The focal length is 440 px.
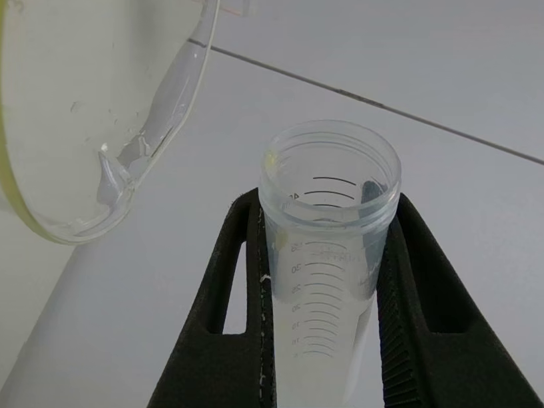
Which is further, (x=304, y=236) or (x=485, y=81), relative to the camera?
(x=485, y=81)

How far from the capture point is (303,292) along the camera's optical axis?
156 mm

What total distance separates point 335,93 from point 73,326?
29.5cm

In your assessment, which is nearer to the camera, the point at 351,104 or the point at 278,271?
the point at 278,271

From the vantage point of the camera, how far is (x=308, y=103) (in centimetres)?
40.0

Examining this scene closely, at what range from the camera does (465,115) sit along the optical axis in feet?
1.332

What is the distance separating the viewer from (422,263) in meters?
0.138

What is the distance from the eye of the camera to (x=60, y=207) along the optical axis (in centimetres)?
28.6

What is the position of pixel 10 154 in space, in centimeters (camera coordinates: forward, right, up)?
(22.0, -13.0, 2.5)

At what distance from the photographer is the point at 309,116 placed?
396 millimetres

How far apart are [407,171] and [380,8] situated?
0.180 metres

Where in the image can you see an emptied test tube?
(325, 240)

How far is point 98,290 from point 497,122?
1.248 feet

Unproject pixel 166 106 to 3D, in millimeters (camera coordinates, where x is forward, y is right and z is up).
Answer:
(388, -93, 86)

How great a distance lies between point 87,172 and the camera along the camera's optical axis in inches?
12.14

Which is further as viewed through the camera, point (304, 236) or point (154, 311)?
point (154, 311)

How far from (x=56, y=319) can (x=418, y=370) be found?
29.4 cm

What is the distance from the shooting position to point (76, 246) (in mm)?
339
